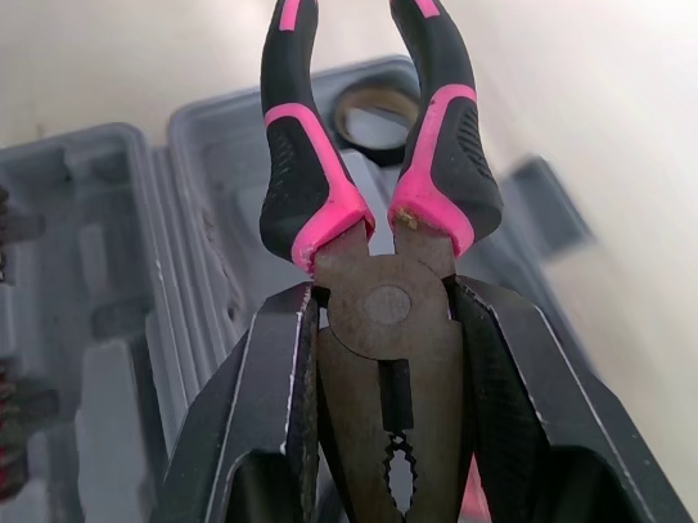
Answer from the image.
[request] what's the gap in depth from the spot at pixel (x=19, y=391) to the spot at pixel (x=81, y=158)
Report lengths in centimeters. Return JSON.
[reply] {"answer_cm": 3.1}
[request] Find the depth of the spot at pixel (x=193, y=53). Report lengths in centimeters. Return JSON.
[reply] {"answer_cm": 25.0}
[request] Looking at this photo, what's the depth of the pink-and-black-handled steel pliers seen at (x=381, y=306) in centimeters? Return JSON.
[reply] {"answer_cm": 8.4}
